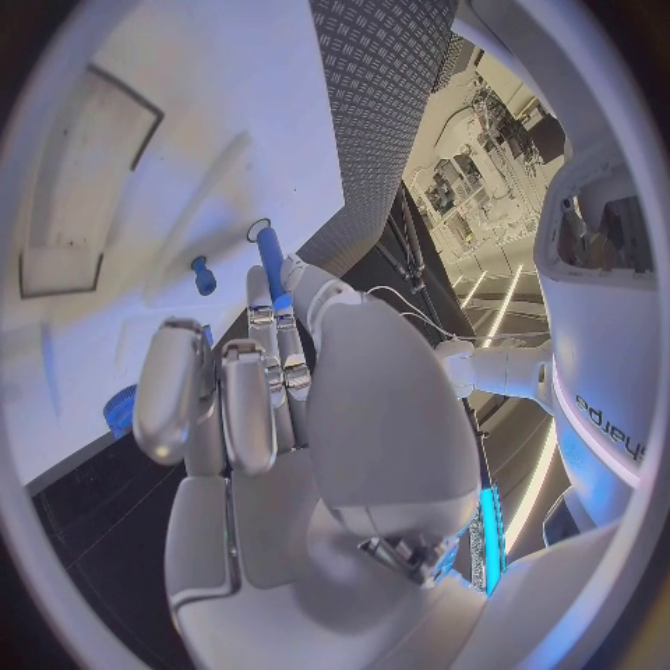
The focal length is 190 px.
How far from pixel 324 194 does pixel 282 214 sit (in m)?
0.051

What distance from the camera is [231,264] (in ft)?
0.478

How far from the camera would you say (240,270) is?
166 millimetres

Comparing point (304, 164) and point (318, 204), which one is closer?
point (304, 164)

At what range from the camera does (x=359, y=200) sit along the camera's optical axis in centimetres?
23.8

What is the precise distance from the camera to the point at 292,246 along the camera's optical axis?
211 millimetres

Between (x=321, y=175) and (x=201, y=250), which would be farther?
(x=321, y=175)

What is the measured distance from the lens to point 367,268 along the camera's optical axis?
0.662 metres

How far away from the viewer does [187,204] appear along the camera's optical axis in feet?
0.237

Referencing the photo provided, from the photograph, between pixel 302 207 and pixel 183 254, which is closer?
pixel 183 254

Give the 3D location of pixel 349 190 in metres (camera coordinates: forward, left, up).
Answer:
(0.199, -0.025, 0.138)

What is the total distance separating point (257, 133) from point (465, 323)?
163.8 centimetres

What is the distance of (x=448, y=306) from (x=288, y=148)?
1.474 metres

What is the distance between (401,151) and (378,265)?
0.493 meters

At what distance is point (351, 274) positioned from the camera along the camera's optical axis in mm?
665

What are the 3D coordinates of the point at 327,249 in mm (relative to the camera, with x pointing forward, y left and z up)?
(320, 3, 121)

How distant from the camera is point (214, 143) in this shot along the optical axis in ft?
0.199

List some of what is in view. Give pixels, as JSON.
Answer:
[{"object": "blue peg", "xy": [268, 260]}]
